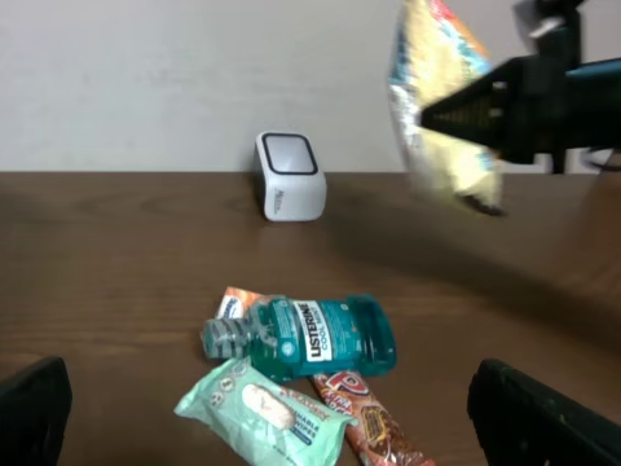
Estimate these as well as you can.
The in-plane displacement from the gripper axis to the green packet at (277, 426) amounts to 0.01m to the right and 0.19m down.
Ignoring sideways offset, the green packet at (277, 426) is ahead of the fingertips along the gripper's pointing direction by 0.14m.
